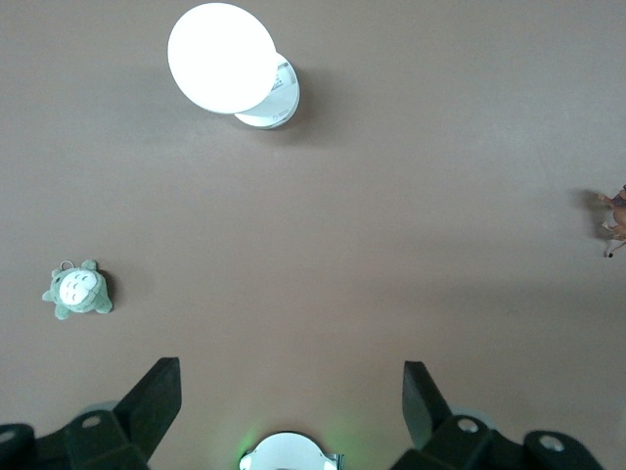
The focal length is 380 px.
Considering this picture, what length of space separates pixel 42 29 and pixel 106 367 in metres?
0.60

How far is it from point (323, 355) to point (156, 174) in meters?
0.44

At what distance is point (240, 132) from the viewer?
640 millimetres

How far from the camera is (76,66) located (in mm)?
629

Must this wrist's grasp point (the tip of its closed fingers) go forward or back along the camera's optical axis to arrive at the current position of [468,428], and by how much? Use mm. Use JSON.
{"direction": "back", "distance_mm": 62}

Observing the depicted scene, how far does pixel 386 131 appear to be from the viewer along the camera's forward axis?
0.63 m

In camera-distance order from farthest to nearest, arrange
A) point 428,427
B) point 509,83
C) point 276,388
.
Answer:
point 276,388, point 509,83, point 428,427

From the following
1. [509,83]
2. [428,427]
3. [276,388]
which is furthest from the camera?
[276,388]

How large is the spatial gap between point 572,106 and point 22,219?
96.9 centimetres

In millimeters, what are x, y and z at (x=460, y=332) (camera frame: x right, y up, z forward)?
(261, -169, 685)

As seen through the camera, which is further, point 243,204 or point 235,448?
point 235,448

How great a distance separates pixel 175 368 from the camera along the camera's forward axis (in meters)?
0.15

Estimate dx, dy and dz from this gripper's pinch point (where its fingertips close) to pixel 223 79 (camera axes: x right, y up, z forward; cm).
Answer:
(-9.1, 23.6, 24.8)

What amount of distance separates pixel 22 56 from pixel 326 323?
0.69m

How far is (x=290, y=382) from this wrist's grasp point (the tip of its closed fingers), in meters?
0.59

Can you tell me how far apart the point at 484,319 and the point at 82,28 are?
0.85 metres

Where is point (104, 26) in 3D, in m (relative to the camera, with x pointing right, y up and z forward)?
(-0.348, 0.348, 0.617)

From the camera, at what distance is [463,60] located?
1.993 feet

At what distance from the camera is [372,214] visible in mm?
655

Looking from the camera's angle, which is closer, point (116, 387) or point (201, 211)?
point (201, 211)

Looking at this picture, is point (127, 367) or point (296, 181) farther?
point (127, 367)

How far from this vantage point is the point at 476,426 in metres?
0.10

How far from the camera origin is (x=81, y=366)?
2.384 ft

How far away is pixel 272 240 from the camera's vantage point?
0.67 meters

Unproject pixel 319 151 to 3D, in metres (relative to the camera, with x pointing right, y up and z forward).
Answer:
(0.006, 0.148, 0.640)

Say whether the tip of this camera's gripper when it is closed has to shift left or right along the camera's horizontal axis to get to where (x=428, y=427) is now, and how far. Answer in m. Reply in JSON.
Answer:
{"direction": "right", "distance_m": 0.045}

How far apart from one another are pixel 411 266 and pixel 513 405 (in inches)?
13.15
